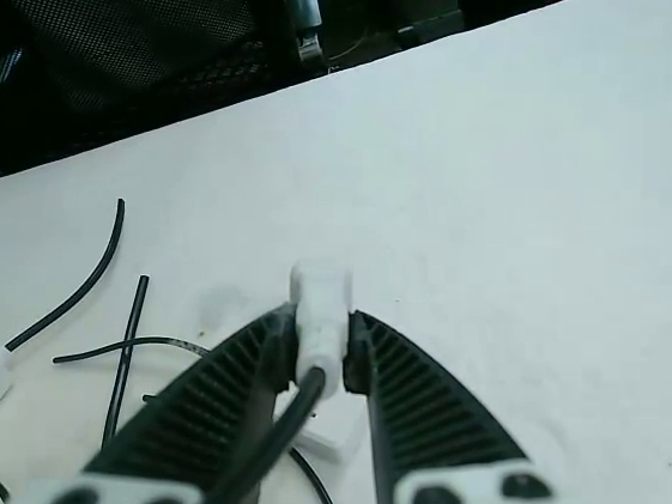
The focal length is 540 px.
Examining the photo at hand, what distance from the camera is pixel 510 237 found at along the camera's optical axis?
0.942ft

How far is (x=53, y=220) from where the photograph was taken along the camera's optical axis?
1.239 ft

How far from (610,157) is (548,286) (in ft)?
0.317

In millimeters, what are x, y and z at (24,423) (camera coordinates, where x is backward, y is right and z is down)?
(-283, -160, 88)

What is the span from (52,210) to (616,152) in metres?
0.370

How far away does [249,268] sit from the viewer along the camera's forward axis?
1.028 ft

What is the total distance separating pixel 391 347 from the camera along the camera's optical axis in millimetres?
114

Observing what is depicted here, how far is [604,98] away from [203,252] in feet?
0.872

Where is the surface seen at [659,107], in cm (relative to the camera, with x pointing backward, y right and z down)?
(-32.1, 19.4, -8.7)

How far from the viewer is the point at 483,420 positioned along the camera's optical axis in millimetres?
91

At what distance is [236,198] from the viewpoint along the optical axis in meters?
0.352

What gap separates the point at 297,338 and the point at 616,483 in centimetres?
15.9

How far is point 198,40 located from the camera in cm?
66.6

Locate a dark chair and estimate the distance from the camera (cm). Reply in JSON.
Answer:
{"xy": [129, 32], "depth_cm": 64.2}

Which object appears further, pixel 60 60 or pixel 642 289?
pixel 60 60

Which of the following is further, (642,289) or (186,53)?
(186,53)

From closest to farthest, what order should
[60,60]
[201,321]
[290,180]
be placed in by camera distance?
1. [201,321]
2. [290,180]
3. [60,60]

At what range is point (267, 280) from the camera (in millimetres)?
305
